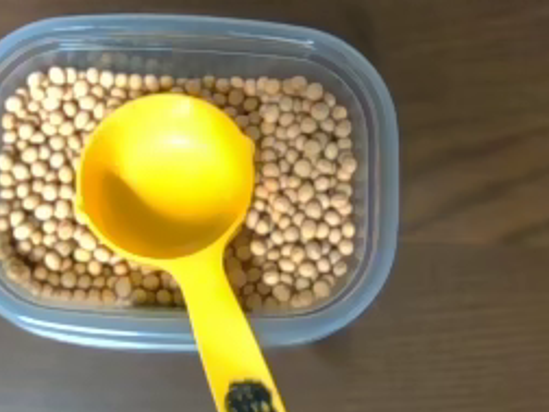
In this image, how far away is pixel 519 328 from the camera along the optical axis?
345 millimetres

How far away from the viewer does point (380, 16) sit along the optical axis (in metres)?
0.355

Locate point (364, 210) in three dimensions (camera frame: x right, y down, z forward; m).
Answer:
(0.033, 0.002, 0.273)

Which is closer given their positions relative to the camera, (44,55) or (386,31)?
(44,55)

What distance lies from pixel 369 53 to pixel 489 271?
119 mm

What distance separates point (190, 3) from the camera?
341 millimetres

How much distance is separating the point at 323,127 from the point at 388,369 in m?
0.122

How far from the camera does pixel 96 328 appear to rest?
0.245 metres

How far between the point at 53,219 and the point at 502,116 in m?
0.221

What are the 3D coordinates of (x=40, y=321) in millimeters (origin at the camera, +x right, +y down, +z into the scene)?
(-84, 41, 243)

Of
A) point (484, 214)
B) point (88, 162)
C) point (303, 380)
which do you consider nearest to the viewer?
point (88, 162)

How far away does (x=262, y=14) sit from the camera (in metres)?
0.345

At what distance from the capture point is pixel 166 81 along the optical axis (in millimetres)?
286

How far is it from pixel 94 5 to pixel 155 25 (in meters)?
0.090

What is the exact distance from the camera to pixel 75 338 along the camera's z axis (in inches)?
9.62

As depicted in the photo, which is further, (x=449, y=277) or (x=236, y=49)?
(x=449, y=277)

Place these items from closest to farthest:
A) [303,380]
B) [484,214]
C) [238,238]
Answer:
[238,238] → [303,380] → [484,214]

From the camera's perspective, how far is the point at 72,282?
0.265m

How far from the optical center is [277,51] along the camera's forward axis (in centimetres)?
27.3

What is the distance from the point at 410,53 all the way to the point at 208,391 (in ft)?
0.617

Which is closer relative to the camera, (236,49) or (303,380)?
(236,49)

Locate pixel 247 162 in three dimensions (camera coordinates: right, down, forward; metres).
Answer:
(-0.011, -0.016, 0.260)

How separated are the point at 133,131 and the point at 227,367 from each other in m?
0.095
